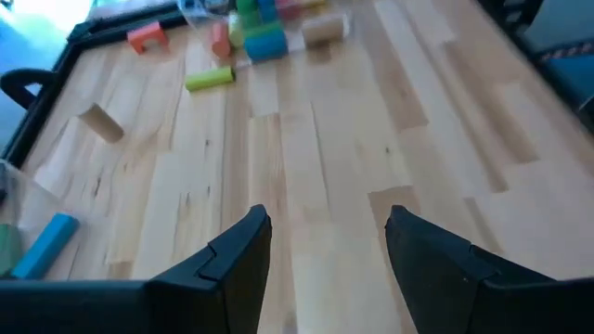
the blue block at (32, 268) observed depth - 33 cm.
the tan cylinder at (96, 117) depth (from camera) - 41 cm.
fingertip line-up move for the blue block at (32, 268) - Left by 31 cm and down by 16 cm.
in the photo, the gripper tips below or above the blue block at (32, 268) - Above.
